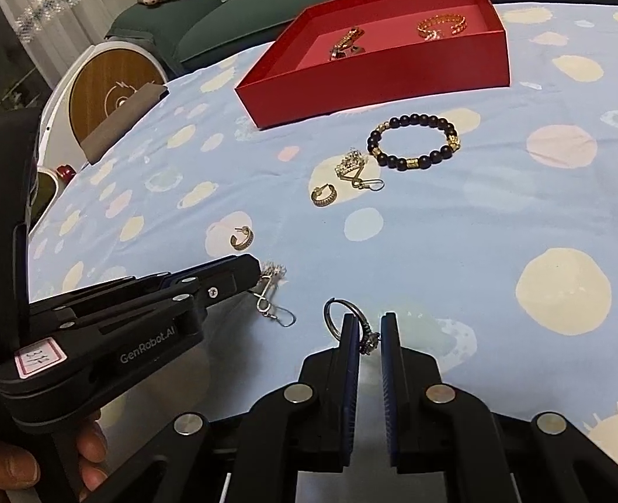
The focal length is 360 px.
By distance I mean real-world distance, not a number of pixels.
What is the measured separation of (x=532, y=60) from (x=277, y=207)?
255 mm

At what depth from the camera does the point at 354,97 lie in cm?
28.2

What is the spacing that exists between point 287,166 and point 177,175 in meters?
0.15

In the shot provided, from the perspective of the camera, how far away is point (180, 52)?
1206mm

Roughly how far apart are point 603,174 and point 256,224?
231 mm

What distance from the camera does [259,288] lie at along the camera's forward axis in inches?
8.57

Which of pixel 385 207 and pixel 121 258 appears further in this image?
pixel 121 258

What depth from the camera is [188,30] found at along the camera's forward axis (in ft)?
4.01

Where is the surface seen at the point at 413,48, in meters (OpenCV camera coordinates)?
(0.073, -0.151, 0.229)

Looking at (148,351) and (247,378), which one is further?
(247,378)

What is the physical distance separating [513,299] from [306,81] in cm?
23.5

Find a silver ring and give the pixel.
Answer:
[340,321]

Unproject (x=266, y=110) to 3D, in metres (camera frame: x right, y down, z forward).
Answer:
(-0.043, -0.130, 0.317)

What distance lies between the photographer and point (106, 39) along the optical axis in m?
1.24

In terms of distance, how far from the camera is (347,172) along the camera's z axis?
24.6 centimetres

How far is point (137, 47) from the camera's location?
3.640 feet

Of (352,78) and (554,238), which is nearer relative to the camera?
(554,238)

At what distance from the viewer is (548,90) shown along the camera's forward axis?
0.686 ft

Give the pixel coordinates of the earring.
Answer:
(271, 276)
